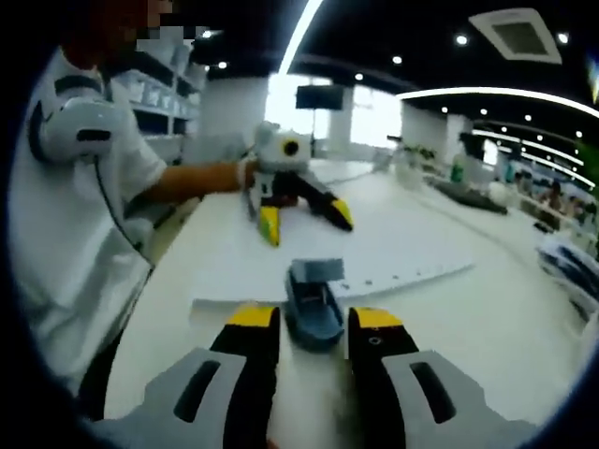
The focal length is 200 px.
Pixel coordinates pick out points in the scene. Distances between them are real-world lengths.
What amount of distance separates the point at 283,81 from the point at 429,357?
4836 mm

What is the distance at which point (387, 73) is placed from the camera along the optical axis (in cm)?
337.4

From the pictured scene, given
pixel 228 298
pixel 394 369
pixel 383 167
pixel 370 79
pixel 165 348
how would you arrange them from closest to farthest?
1. pixel 394 369
2. pixel 165 348
3. pixel 228 298
4. pixel 383 167
5. pixel 370 79

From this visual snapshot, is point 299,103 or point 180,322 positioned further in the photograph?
point 299,103

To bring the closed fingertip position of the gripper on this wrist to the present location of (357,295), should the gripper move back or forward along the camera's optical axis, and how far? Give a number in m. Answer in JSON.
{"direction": "forward", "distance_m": 0.021}

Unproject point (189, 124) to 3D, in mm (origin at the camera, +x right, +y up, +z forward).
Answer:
(-2061, 1592, 2661)

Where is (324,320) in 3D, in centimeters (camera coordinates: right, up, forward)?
(0.9, -6.3, 11.1)

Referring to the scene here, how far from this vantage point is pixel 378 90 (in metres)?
4.11

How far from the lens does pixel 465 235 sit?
0.27 meters

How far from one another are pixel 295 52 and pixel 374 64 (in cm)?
169.8

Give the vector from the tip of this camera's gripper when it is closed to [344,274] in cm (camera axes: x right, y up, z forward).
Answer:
(2.0, 0.4, 4.6)

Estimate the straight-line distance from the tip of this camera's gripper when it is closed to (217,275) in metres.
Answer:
0.10

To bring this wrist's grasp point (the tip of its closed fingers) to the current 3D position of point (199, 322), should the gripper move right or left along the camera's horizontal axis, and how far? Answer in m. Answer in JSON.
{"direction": "left", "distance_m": 0.087}

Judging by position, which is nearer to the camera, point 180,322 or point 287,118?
point 180,322

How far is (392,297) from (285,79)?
15.766 ft

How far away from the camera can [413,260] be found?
0.20m

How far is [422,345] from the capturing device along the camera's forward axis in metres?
0.10

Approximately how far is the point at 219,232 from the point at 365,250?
0.580 ft

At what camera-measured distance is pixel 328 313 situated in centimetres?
11.6

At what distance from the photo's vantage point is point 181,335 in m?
0.09

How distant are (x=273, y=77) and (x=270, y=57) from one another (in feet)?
2.32

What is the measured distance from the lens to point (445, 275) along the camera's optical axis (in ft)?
0.56

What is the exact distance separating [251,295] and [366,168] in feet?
2.87

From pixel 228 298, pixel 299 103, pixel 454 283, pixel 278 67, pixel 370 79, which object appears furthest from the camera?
pixel 370 79

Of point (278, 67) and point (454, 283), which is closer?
point (454, 283)

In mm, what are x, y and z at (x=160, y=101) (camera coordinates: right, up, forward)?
(-1595, 1243, 1382)

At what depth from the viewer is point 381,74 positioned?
3.39 meters
